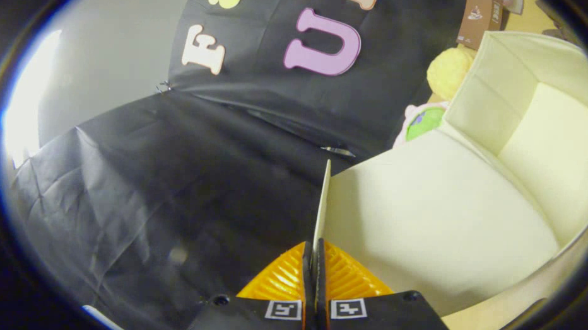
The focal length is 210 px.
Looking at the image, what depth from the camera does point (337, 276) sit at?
0.313ft

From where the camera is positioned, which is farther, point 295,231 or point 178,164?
point 178,164

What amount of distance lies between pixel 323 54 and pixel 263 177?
63.2 cm

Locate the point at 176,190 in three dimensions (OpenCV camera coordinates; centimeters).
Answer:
(-37.9, 9.4, 58.8)

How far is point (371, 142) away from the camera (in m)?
0.93

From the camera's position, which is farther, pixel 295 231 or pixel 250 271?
pixel 295 231

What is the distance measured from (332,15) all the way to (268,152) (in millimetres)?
734

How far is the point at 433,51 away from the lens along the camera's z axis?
1.877 ft

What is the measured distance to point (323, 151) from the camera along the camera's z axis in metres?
0.95

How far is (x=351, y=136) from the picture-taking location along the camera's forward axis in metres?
0.95

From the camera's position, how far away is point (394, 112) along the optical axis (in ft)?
2.66

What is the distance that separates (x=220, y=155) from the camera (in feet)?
2.51

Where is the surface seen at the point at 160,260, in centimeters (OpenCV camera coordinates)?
(-35.6, 28.1, 39.9)

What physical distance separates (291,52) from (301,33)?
4.39 inches

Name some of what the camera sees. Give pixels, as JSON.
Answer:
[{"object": "open storage box", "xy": [443, 211]}]

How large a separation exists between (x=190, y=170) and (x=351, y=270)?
69.5cm

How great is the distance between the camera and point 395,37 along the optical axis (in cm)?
60.3

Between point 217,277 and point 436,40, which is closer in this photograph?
point 217,277
